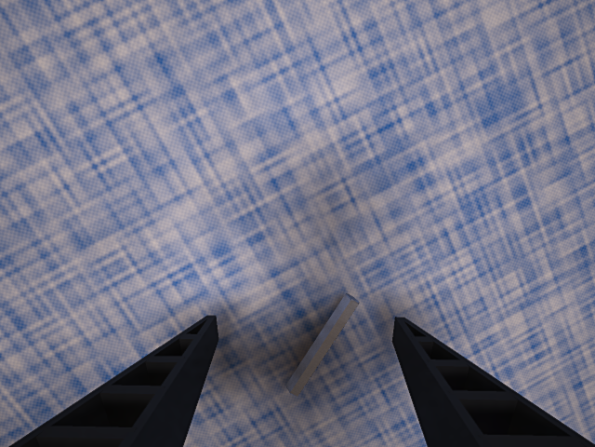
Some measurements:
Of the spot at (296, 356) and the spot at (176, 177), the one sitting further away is the spot at (296, 356).
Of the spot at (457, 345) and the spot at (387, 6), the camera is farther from the spot at (457, 345).
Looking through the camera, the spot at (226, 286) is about 0.146 metres away.
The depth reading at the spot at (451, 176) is 0.150 metres.
